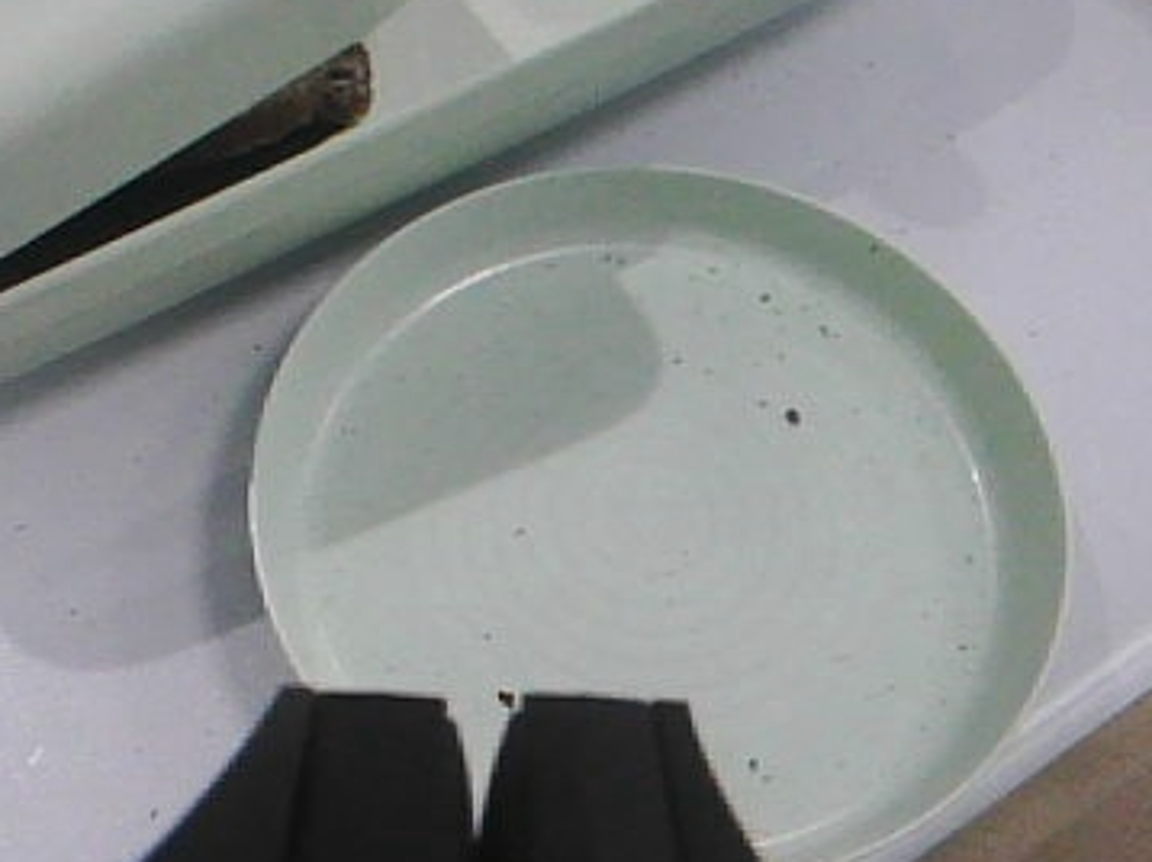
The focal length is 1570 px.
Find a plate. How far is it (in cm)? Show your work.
Pixel: (645, 432)
Edges: (281, 365), (1055, 628)
Span in the image = sqrt((1055 - 281)^2 + (628 - 365)^2) = 817 px
Real span ≈ 18.4 cm
Distance = focal length * real span / span in the image = 1570 * 18.4 / 817 = 35.4 cm
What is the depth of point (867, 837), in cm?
32.5
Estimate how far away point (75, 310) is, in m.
0.344
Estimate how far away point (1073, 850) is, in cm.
108.5
